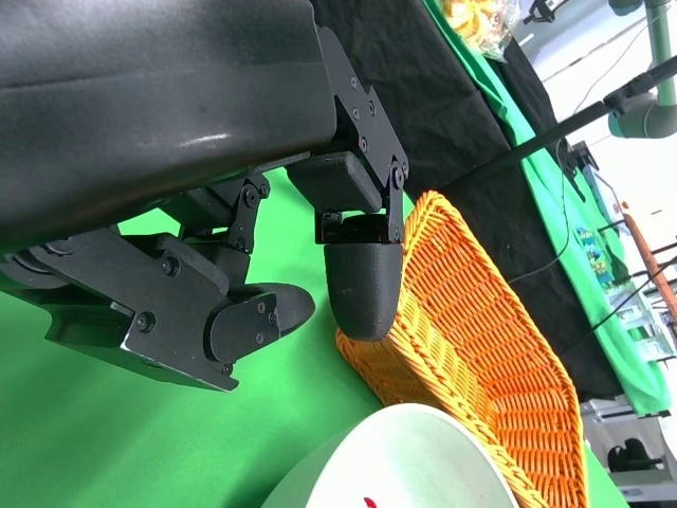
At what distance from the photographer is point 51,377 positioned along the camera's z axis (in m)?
0.18

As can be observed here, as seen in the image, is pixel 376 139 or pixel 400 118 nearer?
pixel 376 139

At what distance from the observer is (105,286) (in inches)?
2.81

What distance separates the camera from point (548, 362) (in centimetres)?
43.9

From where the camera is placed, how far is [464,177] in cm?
76.9

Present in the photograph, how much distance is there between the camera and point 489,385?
0.46m

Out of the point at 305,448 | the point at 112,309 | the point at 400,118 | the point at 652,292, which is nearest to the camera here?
the point at 112,309

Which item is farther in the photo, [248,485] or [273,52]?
[248,485]

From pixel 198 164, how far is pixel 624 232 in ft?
4.18

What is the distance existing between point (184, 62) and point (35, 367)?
18.2 cm

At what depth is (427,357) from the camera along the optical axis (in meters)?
0.27

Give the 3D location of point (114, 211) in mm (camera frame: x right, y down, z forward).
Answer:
(-33, -6, 59)

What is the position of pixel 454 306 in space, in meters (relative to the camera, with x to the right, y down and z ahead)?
(0.114, 0.054, 0.436)

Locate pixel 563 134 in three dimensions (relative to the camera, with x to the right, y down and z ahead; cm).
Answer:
(35.2, -19.2, 66.4)

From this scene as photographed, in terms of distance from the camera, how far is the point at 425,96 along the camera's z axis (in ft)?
2.36

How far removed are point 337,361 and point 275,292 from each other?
216mm

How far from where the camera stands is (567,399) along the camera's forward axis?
435mm

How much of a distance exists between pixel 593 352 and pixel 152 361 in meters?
0.98

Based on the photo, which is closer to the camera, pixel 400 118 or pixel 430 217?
pixel 430 217

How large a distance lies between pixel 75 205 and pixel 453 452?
0.905 feet

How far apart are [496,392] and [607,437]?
1787mm

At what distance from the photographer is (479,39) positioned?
28.30 inches

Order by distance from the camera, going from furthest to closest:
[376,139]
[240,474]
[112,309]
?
[240,474], [376,139], [112,309]
